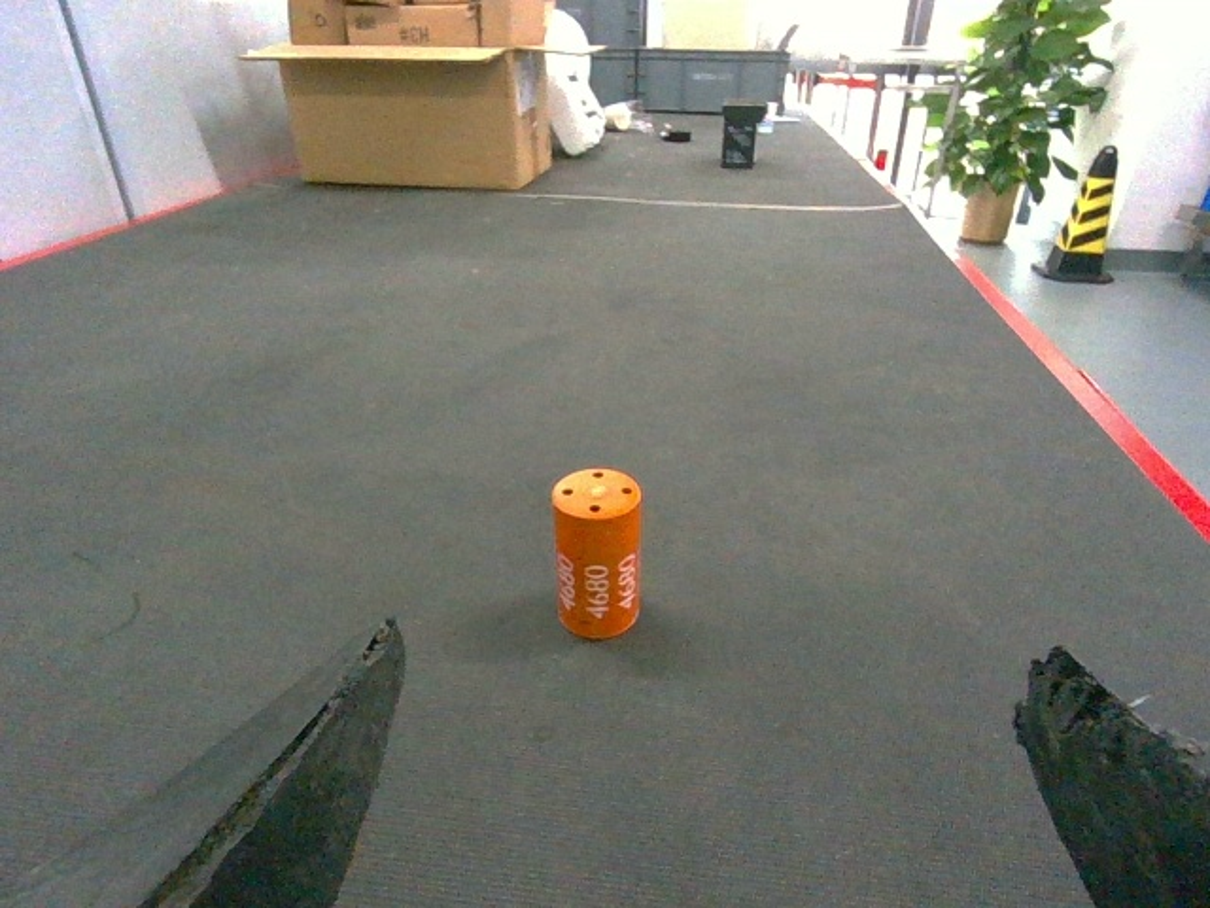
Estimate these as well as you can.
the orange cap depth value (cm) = 37.3
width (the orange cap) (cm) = 4.3
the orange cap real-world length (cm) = 9.2
